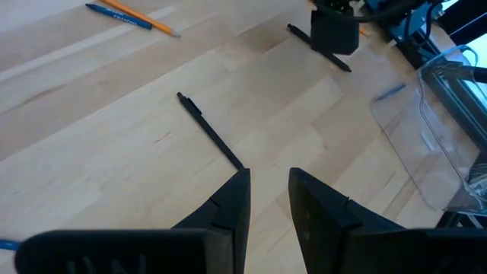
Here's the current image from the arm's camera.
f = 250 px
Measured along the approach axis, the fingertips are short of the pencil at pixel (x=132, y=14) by 298mm.
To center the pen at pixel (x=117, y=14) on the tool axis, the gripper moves 194mm to the left and 104mm up.
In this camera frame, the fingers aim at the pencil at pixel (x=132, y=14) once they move up.
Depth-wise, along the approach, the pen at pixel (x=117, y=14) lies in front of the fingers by 290mm.
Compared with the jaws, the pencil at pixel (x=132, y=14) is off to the left.
